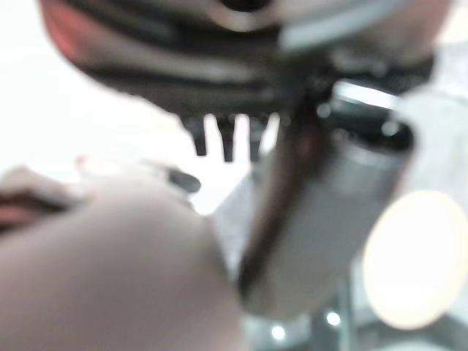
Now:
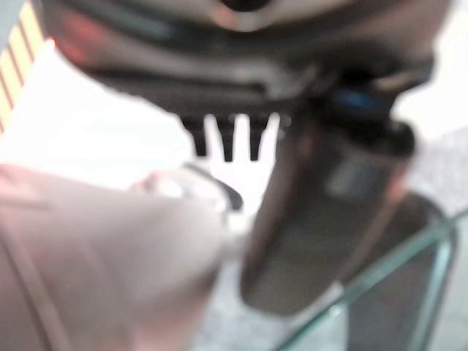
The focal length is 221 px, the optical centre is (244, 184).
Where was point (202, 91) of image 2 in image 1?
on the gripper
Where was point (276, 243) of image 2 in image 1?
on the gripper
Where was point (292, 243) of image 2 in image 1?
on the gripper
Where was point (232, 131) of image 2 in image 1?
on the gripper
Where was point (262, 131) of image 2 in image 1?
on the gripper
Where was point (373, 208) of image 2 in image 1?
on the gripper
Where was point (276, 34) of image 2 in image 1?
on the gripper
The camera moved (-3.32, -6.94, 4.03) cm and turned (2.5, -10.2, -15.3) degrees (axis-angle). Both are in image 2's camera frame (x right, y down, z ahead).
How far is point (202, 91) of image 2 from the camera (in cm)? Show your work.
Same point in image 1: it moves with the camera, so can't triangulate
Depth by eye ≈ 5.2 cm
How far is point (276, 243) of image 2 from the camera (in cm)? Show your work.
Same point in image 1: it moves with the camera, so can't triangulate
Depth by eye ≈ 7.5 cm
